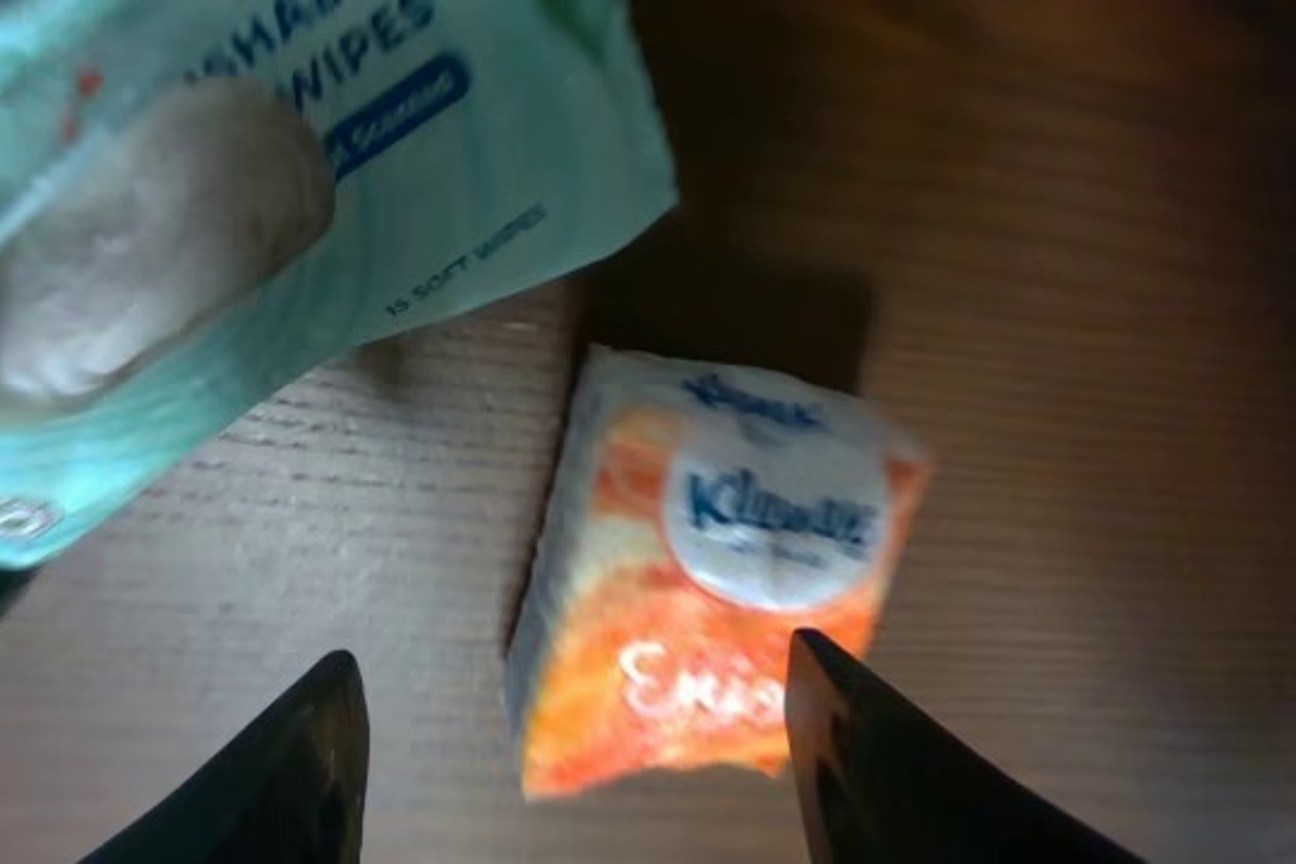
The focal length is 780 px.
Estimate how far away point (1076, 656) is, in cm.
18.2
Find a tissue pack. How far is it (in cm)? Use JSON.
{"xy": [721, 565], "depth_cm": 10.6}
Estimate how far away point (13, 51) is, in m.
0.09
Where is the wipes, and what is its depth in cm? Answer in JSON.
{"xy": [207, 217], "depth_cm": 7.9}
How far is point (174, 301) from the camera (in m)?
0.08
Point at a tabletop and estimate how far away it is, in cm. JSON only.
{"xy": [1141, 286], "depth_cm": 14.6}
